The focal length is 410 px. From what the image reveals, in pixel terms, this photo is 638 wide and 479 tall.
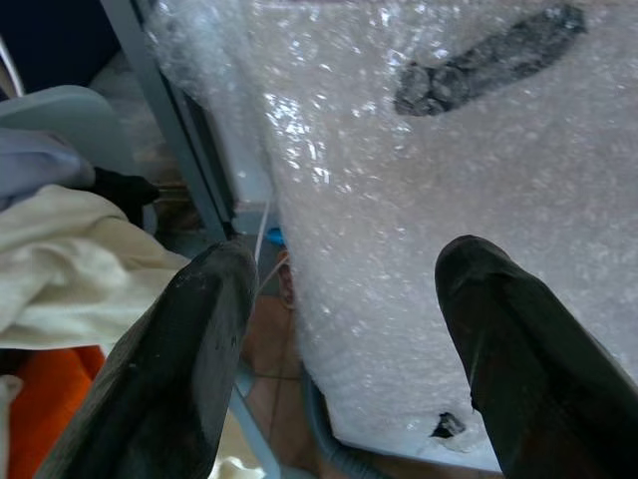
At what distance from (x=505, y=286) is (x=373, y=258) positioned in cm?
12.7

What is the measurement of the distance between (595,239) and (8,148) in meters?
0.314

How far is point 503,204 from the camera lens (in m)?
0.165

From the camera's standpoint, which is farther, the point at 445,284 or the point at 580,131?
the point at 580,131

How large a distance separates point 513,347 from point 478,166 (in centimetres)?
10.6

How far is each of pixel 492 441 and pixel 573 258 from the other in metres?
0.130

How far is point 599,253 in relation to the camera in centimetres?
17.2

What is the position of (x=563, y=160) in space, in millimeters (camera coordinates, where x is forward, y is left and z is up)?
(152, -91, 29)

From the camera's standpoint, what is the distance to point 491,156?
6.07 inches

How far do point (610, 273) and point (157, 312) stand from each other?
189mm

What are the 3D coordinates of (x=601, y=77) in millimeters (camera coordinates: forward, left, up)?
(132, -91, 52)

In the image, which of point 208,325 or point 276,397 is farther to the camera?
point 276,397

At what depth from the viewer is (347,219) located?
0.619 ft

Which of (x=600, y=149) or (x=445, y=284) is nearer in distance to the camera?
(x=445, y=284)

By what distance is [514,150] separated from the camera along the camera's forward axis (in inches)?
5.98

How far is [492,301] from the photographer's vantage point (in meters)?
0.073

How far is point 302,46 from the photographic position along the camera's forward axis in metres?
0.148

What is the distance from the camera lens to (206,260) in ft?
0.276

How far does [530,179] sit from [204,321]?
0.141 m

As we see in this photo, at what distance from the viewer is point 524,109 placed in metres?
0.143

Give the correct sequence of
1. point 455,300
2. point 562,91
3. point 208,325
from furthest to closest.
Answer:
point 562,91 → point 455,300 → point 208,325

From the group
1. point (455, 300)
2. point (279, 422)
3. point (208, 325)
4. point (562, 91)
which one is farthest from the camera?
point (279, 422)

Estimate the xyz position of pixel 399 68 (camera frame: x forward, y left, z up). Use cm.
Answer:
(14.4, -2.7, 6.0)
